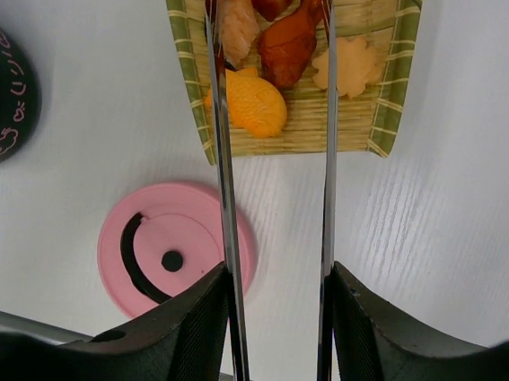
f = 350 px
Input: Is the pointing axis of your fingers within 30mm of the woven tray near (370, 116)?
Output: No.
Input: From the fingertips, how far forward (along the gripper axis) is the food near (258, 109), in mm? Just the number.
Output: 119
Input: What forward distance along the tool axis separates the fingertips from the pink lid near (178, 237), in mm? Just the number.
Output: 82
Input: How far left or right of the fingertips is the food near (258, 109), in mm?
Output: left 15
Input: To get my fingers lined up with the pink lid near (178, 237), which way and how far do I move sideways, in mm?
Output: left 80
Input: After a 200mm push forward along its pointing axis, is the end effector still shy of the woven tray near (370, 116)?
Output: No.
